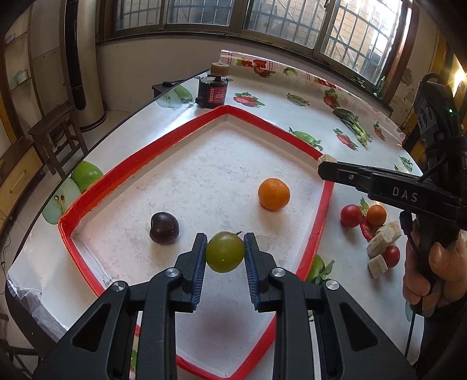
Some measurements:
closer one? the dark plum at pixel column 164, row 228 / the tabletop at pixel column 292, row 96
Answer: dark plum
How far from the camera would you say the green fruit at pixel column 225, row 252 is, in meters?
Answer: 0.105
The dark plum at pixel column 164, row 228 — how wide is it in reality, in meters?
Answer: 0.025
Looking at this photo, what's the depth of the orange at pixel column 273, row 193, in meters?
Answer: 0.180
